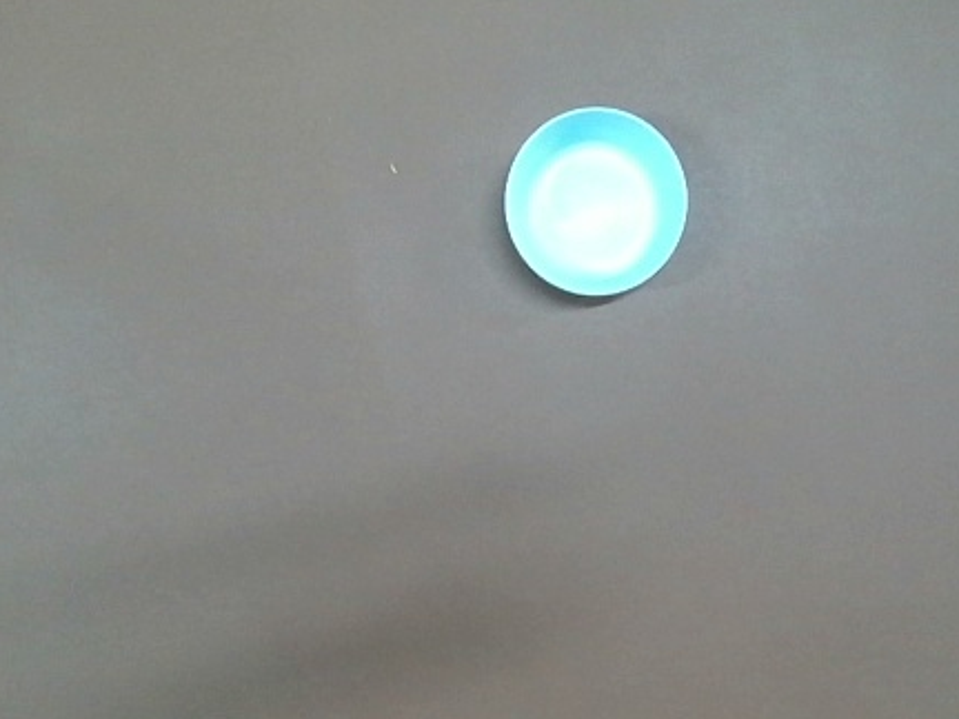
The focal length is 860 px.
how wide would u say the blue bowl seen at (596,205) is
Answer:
12.4 cm
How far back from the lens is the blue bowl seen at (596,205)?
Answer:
60.0 cm
